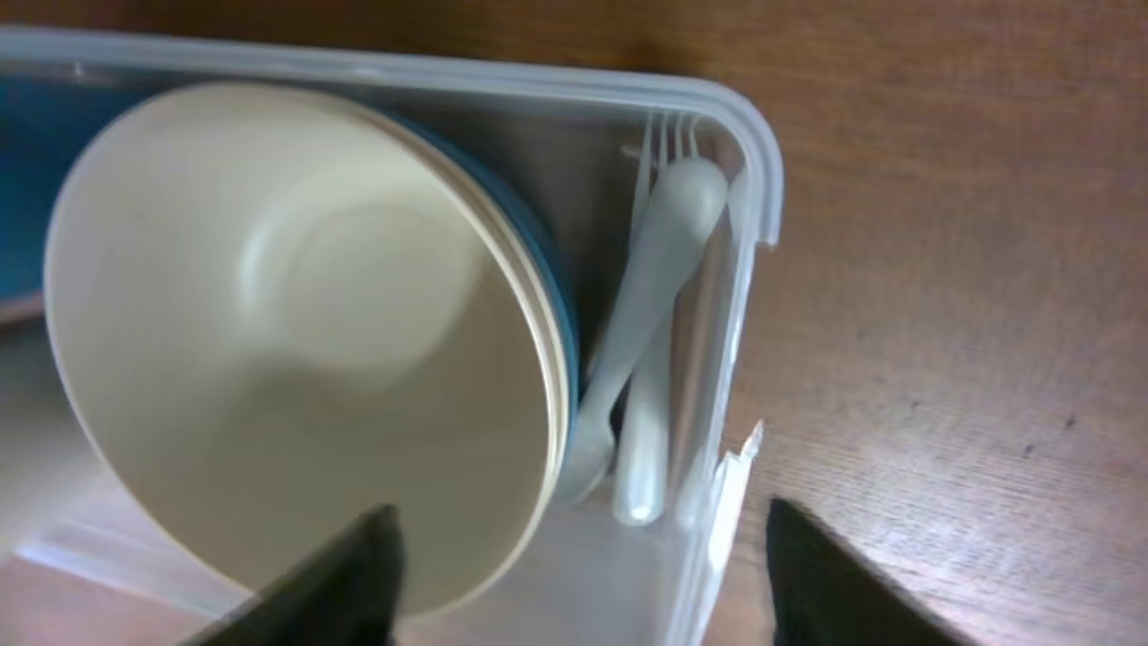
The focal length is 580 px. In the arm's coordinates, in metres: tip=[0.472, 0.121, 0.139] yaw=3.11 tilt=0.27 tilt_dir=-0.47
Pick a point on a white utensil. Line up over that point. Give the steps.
White utensil: at (687, 200)
Spot straight below the gripper: (654, 314)
Gap right in the picture ≈ 0.010 m
Gap up in the picture ≈ 0.042 m
Picture right, in the arm's axes = (cos(yaw), sin(yaw)) = (cos(3.11), sin(3.11)) = (-1.000, 0.032)
Picture up, in the arm's axes = (-sin(yaw), cos(yaw)) = (-0.032, -1.000)
Move = gap right × picture right + gap up × picture up = 0.010 × (-1.000, 0.032) + 0.042 × (-0.032, -1.000) = (-0.011, -0.042) m
Target = tip + move = (0.472, 0.121) + (-0.011, -0.042) = (0.461, 0.079) m
Length of the move = √((-0.011)² + (-0.042)²) = 0.043 m
Already lined up (within 0.02 m)? 0.043 ≥ 0.02, so no
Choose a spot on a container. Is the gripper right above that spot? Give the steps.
Container: at (607, 584)
Spot straight below the gripper: (654, 314)
Gap right in the picture ≈ -0.018 m
Gap up in the picture ≈ -0.147 m
Picture right, in the arm's axes = (cos(yaw), sin(yaw)) = (cos(3.11), sin(3.11)) = (-1.000, 0.032)
Picture up, in the arm's axes = (-sin(yaw), cos(yaw)) = (-0.032, -1.000)
Move = gap right × picture right + gap up × picture up = -0.018 × (-1.000, 0.032) + (-0.147) × (-0.032, -1.000) = (0.023, 0.146) m
Target = tip + move = (0.472, 0.121) + (0.023, 0.146) = (0.495, 0.267) m
Length of the move = √(0.023² + 0.146²) = 0.148 m
Lined up (within 0.02 m)? 0.148 ≥ 0.02, so no
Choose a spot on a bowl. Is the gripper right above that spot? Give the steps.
Bowl: at (300, 338)
Spot straight below the gripper: (654, 314)
Gap right in the picture ≈ -0.142 m
Gap up in the picture ≈ -0.017 m
Picture right, in the arm's axes = (cos(yaw), sin(yaw)) = (cos(3.11), sin(3.11)) = (-1.000, 0.032)
Picture up, in the arm's axes = (-sin(yaw), cos(yaw)) = (-0.032, -1.000)
Move = gap right × picture right + gap up × picture up = -0.142 × (-1.000, 0.032) + (-0.017) × (-0.032, -1.000) = (0.143, 0.012) m
Target = tip + move = (0.472, 0.121) + (0.143, 0.012) = (0.615, 0.133) m
Length of the move = √(0.143² + 0.012²) = 0.144 m
Lined up (within 0.02 m)? 0.144 ≥ 0.02, so no
